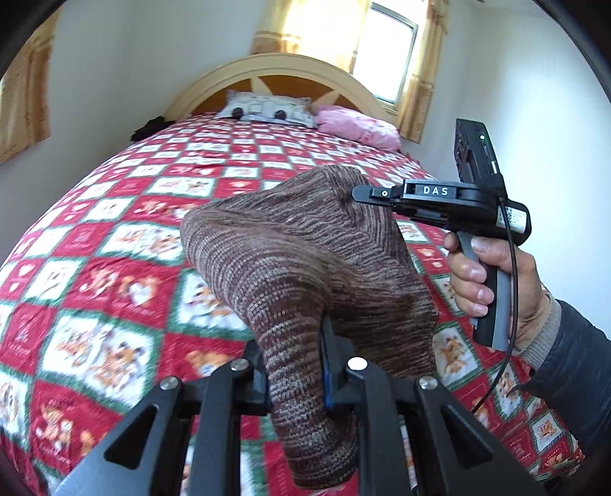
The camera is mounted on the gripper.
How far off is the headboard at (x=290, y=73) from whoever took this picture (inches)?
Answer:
That's 50.5 in.
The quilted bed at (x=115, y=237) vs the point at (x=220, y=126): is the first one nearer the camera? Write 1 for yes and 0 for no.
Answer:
1
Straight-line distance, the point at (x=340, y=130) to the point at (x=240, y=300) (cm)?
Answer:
Around 145.1 cm.
